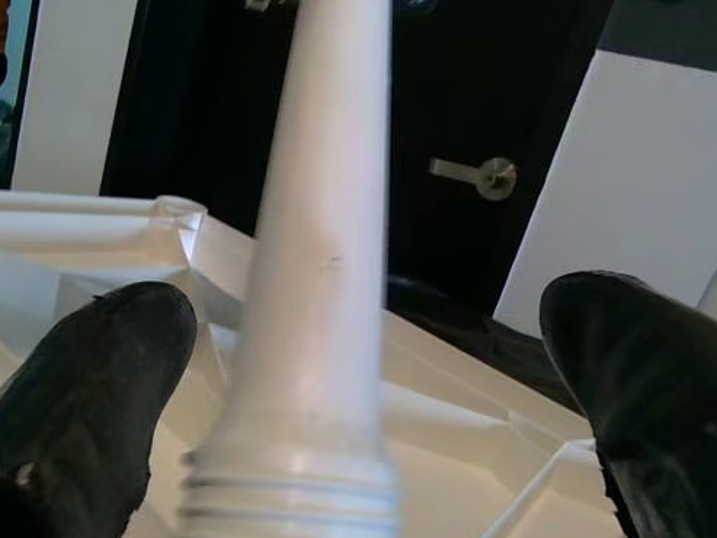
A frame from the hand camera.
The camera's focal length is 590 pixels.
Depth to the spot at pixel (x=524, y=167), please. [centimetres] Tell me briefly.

Approximately 85.0 centimetres.

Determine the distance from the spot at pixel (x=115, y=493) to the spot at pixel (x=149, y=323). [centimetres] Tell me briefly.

About 2.4 centimetres apart.

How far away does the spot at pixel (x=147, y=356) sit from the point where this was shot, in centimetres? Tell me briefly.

Somewhere near 8.0 centimetres.

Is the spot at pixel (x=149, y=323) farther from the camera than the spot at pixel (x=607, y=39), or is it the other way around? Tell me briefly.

Probably the spot at pixel (x=607, y=39).

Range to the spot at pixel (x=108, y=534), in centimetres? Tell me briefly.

Roughly 6.8 centimetres from the viewpoint.

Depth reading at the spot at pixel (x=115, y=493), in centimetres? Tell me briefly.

About 7.0 centimetres.

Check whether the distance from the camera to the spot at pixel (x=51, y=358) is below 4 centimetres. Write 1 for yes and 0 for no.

0

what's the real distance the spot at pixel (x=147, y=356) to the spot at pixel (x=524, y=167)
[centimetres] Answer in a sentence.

It's about 82.9 centimetres.

